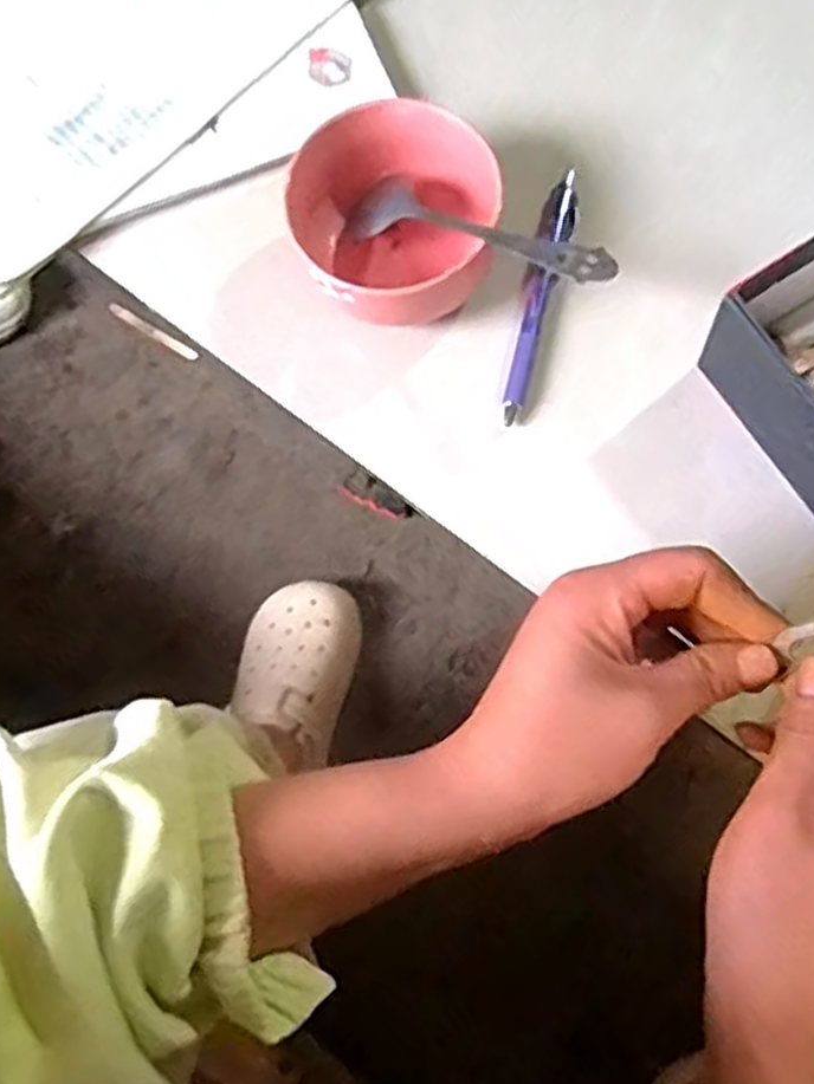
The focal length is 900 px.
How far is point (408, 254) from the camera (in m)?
0.421
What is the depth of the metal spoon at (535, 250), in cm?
41.2
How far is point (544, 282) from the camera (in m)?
0.450
